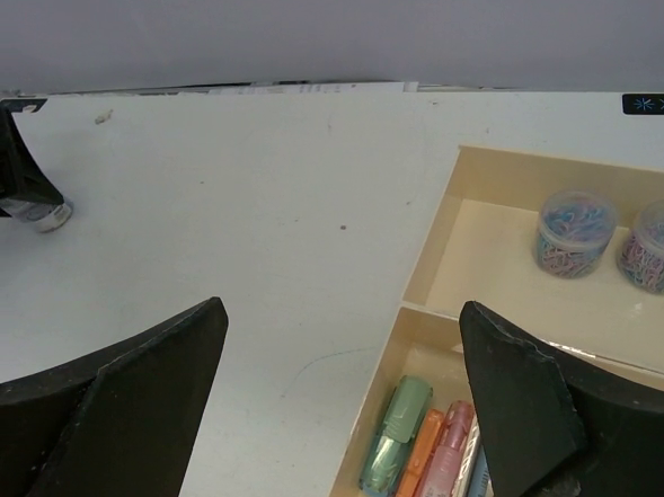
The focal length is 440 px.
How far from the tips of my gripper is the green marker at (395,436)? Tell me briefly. About 203 millimeters from the green marker at (395,436).
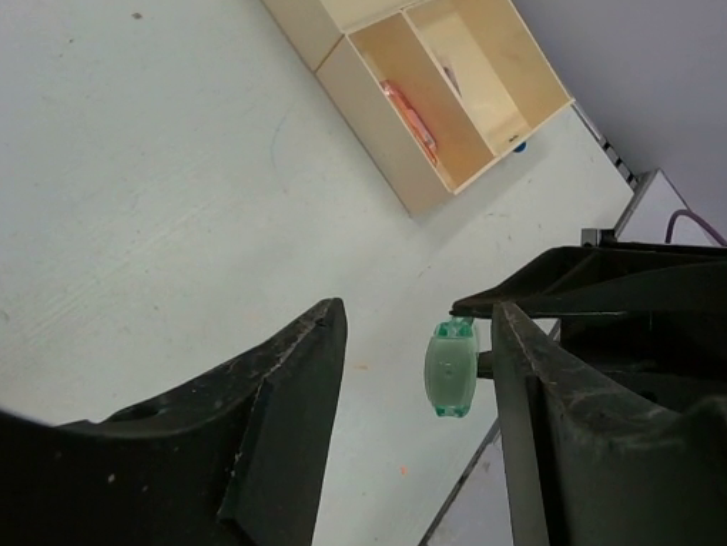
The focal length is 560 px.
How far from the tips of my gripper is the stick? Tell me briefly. About 20 millimeters from the stick.
